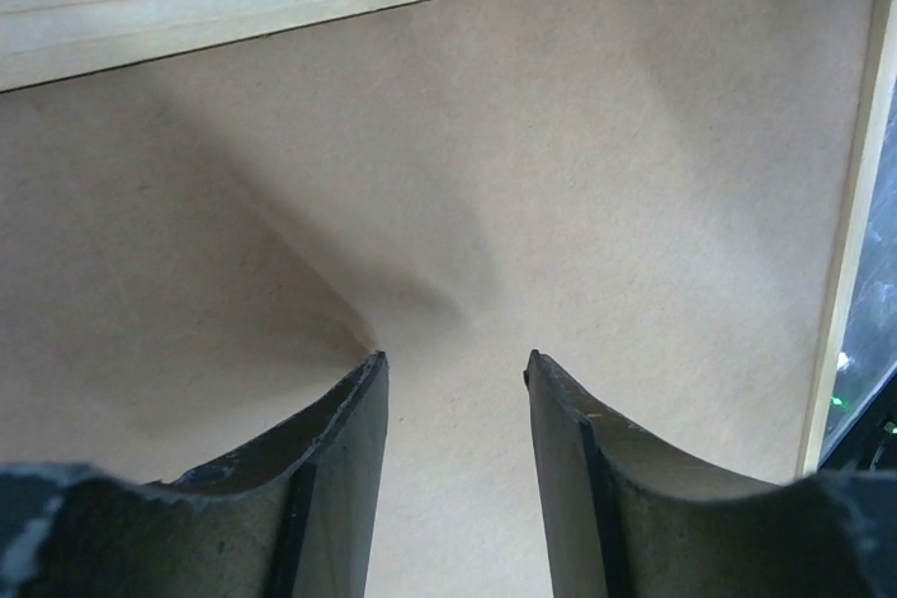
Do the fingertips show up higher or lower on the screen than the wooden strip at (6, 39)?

lower

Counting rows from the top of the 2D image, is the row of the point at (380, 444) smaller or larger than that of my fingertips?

larger

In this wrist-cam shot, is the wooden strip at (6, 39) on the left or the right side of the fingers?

left

